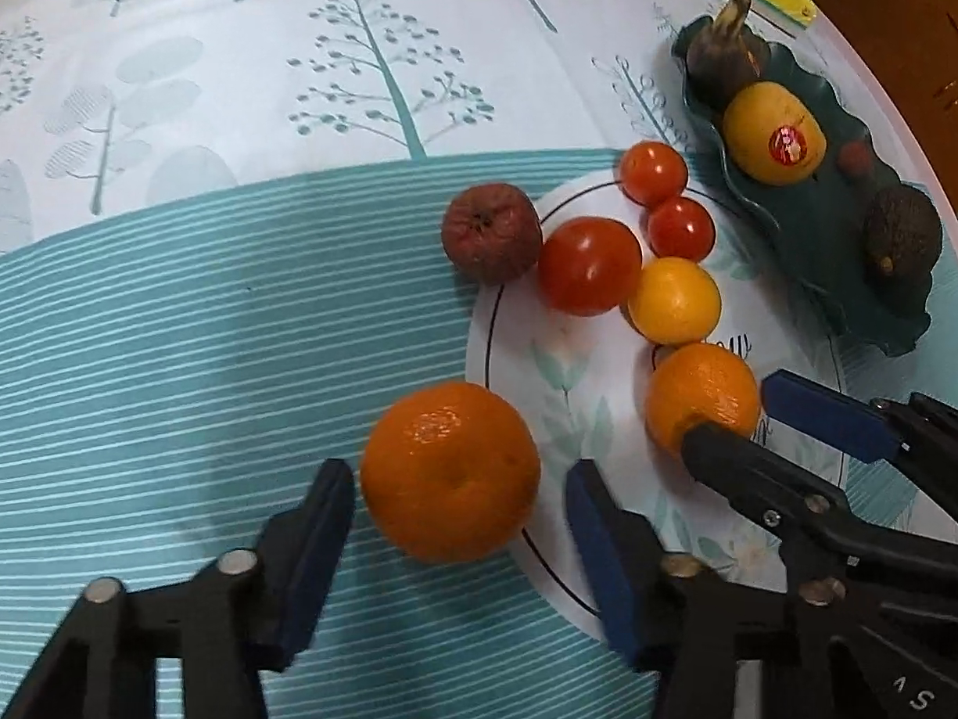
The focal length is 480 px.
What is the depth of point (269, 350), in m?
0.140
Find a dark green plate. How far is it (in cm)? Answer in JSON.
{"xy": [810, 220], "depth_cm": 20.9}
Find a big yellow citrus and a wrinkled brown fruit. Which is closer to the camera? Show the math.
Big yellow citrus: pixel (450, 463), depth ≈ 10.5 cm
Wrinkled brown fruit: pixel (489, 234), depth ≈ 13.8 cm
Depths: 10.5 < 13.8
Closer: big yellow citrus
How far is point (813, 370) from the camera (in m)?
0.187
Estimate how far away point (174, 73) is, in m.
0.162
